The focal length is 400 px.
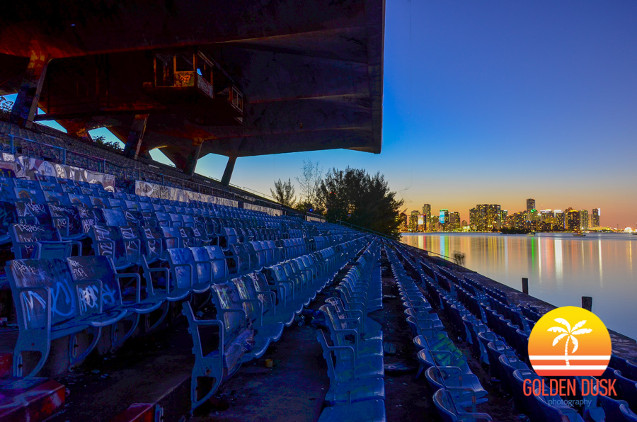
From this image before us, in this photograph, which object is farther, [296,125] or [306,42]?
[296,125]

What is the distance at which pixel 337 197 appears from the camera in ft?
124

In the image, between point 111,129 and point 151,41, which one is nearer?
point 151,41

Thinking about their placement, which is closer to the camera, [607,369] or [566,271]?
[607,369]

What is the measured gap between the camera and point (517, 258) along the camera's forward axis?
145ft

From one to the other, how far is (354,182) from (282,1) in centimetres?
2687

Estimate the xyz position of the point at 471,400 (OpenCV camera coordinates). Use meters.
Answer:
(0.91, 1.13, 2.38)

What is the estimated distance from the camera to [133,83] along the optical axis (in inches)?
753

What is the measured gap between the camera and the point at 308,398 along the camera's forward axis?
244 cm

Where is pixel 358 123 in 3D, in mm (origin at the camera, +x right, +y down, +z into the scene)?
(2454, -5364, 24453)

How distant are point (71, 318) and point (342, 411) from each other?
1.62 meters

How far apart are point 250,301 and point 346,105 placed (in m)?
21.1

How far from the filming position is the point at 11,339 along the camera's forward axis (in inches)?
88.4

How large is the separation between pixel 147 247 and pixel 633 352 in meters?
8.19

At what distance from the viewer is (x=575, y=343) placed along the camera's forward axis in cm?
362

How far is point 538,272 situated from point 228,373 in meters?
33.5

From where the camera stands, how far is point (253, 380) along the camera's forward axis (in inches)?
105

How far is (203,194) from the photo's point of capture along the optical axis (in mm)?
13438

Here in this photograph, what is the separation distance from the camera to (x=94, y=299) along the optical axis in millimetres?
2471

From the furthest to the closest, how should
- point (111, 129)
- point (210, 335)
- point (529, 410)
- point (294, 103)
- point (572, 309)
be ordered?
point (111, 129)
point (294, 103)
point (572, 309)
point (210, 335)
point (529, 410)

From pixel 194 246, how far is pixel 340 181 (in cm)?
3488

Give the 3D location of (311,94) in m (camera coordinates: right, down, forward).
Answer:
(-0.32, -5.60, 19.17)

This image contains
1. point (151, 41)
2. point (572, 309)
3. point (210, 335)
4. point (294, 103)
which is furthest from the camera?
point (294, 103)
